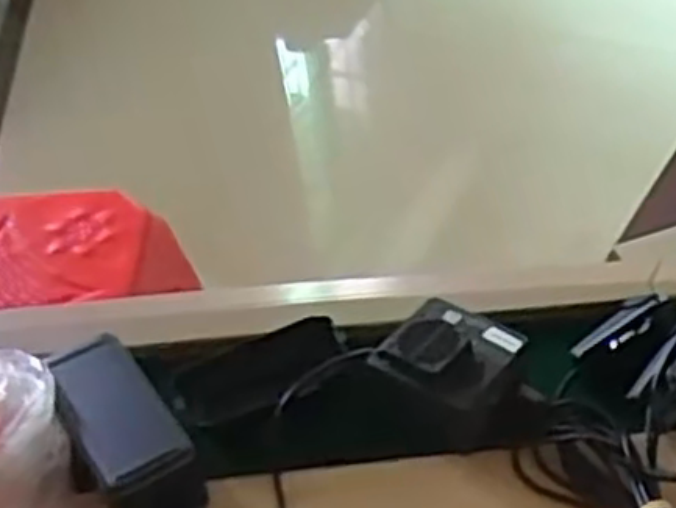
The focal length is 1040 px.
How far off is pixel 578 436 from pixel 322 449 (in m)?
0.158

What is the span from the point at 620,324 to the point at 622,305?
0.126 feet

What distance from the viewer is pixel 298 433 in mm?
646

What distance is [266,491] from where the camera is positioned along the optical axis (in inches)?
24.76

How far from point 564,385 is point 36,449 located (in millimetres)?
316

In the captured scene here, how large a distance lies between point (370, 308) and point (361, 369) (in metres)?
0.089

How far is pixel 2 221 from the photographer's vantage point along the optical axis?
1.104 metres

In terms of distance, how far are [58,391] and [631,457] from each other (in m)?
0.346

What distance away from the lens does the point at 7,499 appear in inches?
22.86

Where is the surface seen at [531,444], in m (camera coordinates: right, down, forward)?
(0.118, 0.116, 0.615)

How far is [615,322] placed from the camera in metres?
0.649

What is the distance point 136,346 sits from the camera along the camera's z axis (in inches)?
28.42

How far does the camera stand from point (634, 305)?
66.7cm

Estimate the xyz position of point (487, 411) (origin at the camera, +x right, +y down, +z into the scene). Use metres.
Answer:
(0.093, 0.097, 0.627)

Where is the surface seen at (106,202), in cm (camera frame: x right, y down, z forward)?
(-23.0, -5.0, 108.8)

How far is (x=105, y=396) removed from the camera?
2.122 feet

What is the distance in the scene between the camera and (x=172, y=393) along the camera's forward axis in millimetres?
673

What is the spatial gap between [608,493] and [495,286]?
17.8 centimetres
